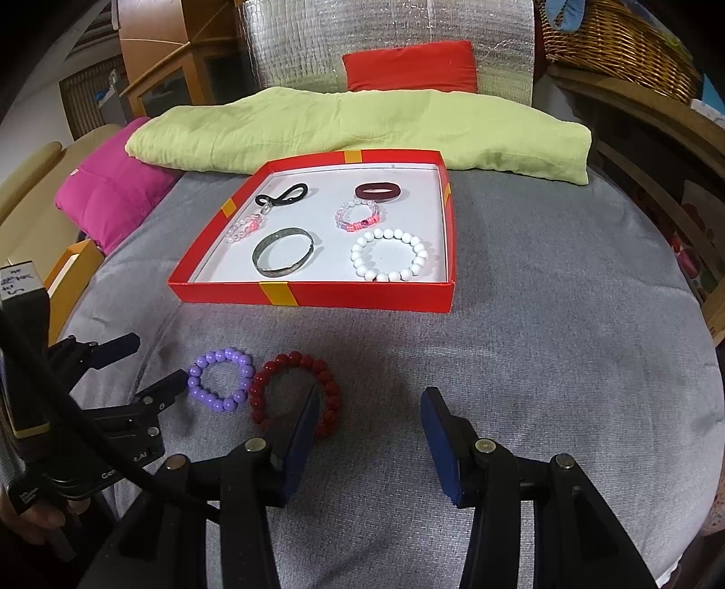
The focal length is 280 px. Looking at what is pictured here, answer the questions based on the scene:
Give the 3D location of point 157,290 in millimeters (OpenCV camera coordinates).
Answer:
(-252, -35, 264)

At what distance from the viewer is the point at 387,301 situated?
7.69 inches

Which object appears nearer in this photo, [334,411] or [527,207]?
[334,411]

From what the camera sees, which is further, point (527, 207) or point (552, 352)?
point (527, 207)

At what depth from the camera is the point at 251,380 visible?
176mm

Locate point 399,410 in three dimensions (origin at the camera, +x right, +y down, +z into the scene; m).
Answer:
(0.019, 0.054, 0.159)

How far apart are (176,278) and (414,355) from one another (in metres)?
0.242

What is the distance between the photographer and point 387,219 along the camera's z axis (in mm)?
270

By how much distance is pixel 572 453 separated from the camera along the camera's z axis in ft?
0.406

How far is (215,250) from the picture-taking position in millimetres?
285

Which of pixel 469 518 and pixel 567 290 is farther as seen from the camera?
pixel 567 290

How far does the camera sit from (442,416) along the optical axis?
0.096 m

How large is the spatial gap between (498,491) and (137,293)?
401mm

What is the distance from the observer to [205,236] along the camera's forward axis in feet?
0.902

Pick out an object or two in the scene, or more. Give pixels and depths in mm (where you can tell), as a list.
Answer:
- red tray [317,292]: 198 mm
- silver bangle [282,258]
- red cushion [408,65]
- light green folded blanket [353,127]: 354 mm
- wicker basket [616,46]
- white bead bracelet [388,254]

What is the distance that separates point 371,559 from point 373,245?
23.8cm

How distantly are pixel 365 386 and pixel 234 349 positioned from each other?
4.16 inches

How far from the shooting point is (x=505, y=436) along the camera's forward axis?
14.0 cm
